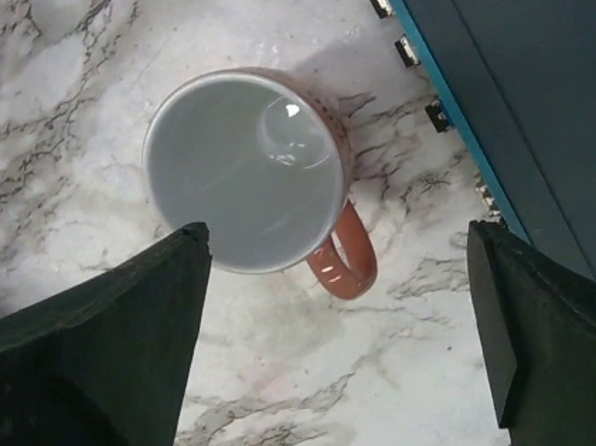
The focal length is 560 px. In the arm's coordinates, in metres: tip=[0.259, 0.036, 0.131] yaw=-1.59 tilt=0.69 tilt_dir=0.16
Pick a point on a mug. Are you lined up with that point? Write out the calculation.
Mug: at (249, 156)
Where the gripper would land if lowered vertically: (388, 157)
Error right in the image ≈ -0.061 m
Error up in the image ≈ 0.004 m
Image right, in the arm's axes = (cos(yaw), sin(yaw)) = (cos(-1.59), sin(-1.59)) = (-0.019, -1.000)
Image up, in the arm's axes = (-sin(yaw), cos(yaw)) = (1.000, -0.019)
Move = error right × image right + error up × image up = -0.061 × (-0.019, -1.000) + 0.004 × (1.000, -0.019) = (0.005, 0.061) m
Goal = tip + move = (0.259, 0.036) + (0.005, 0.061) = (0.264, 0.097) m
Length of the move = √(0.005² + 0.061²) = 0.061 m
Lined up (within 0.02 m)? 0.061 ≥ 0.02, so no
